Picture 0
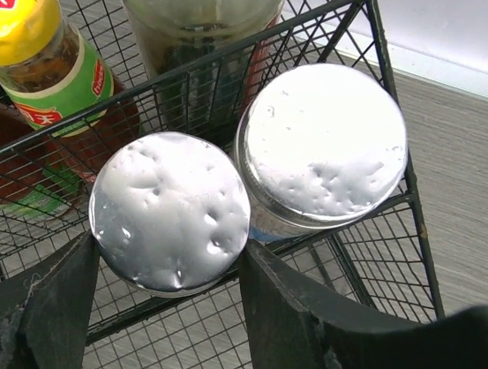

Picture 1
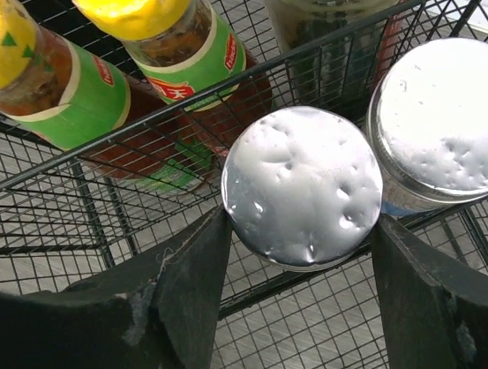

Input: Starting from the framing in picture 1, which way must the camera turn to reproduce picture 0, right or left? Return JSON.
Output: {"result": "right"}
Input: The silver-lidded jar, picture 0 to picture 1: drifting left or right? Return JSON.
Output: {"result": "right"}
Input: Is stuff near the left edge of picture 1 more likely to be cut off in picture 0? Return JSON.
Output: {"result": "yes"}
